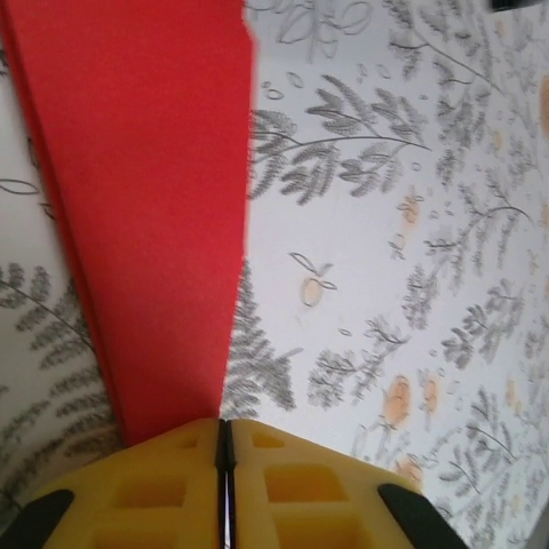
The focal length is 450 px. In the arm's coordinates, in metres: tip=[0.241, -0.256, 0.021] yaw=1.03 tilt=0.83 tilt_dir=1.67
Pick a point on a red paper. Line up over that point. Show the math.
Red paper: pixel (134, 86)
Going straight down, the gripper lands at: (196, 426)
Error right in the picture ≈ -0.021 m
Error up in the picture ≈ 0.069 m
Picture right, in the arm's axes = (cos(yaw), sin(yaw)) = (cos(1.03), sin(1.03)) = (0.515, 0.857)
Picture up, in the arm's axes = (-sin(yaw), cos(yaw)) = (-0.857, 0.515)
Move = error right × picture right + error up × picture up = -0.021 × (0.515, 0.857) + 0.069 × (-0.857, 0.515) = (-0.070, 0.018) m
New position = tip + move = (0.241, -0.256) + (-0.070, 0.018) = (0.171, -0.238) m
Distance to move = √((-0.070)² + 0.018²) = 0.072 m
Lined up already (within 0.02 m)? 0.072 ≥ 0.02, so no
